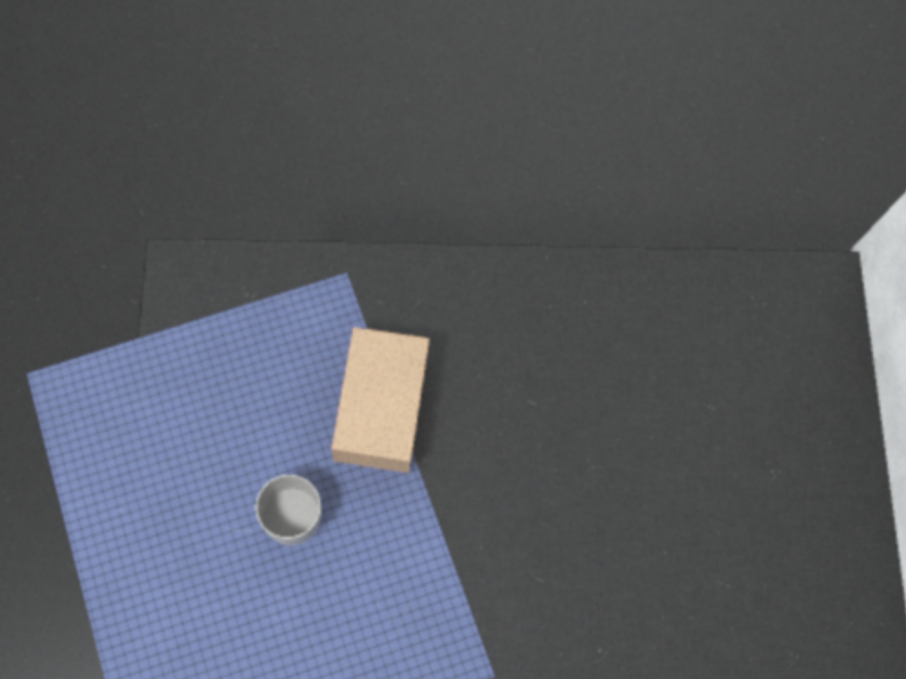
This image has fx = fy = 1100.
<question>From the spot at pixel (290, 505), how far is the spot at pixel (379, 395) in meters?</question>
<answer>0.144</answer>
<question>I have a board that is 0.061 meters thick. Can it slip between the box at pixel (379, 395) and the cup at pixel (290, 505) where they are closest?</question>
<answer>No.</answer>
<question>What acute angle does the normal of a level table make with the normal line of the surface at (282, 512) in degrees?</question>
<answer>0</answer>
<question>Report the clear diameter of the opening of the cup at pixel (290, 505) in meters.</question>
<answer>0.061</answer>
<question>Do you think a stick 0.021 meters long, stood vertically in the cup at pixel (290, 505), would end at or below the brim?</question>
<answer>Yes.</answer>
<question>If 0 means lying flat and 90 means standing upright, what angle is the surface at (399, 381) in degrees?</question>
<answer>0</answer>
